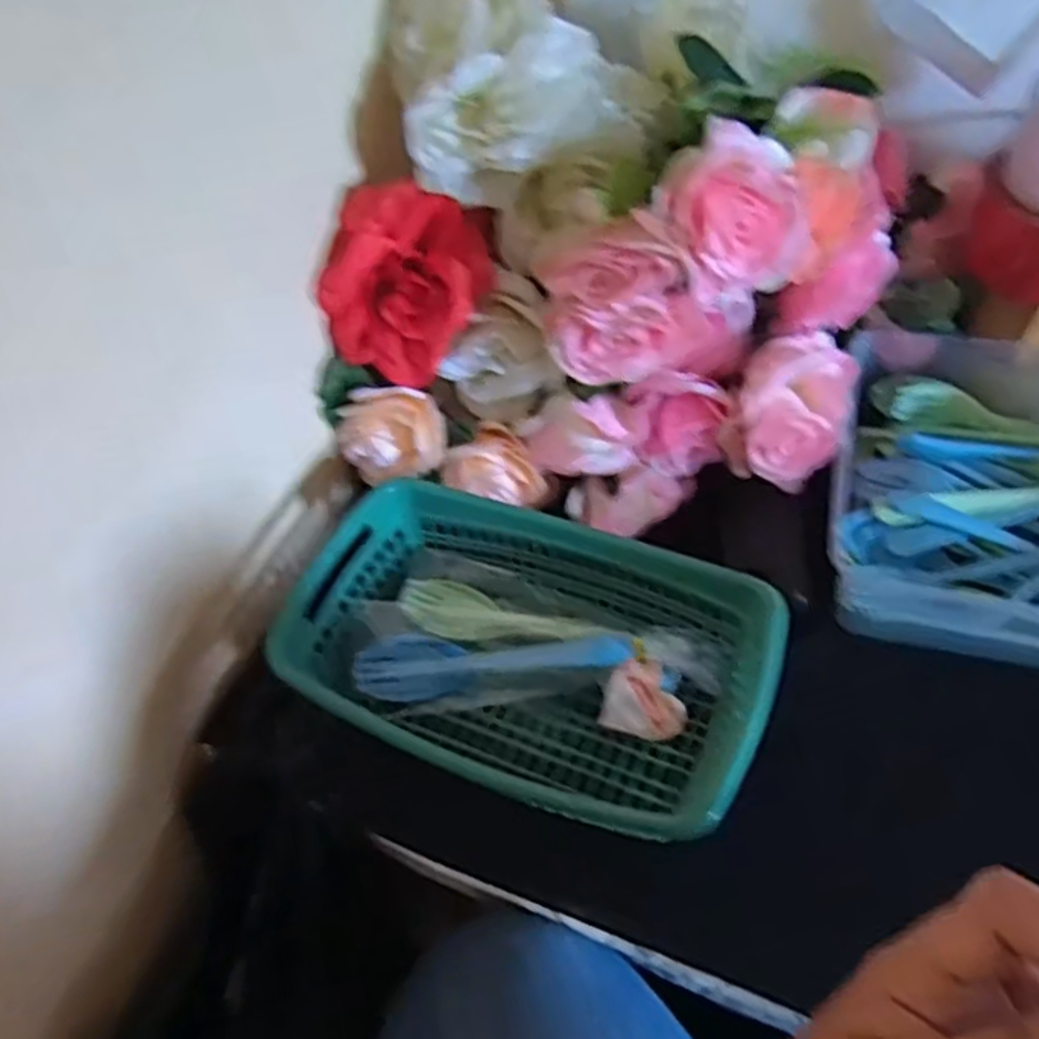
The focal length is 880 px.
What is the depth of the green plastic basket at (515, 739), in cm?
47.2
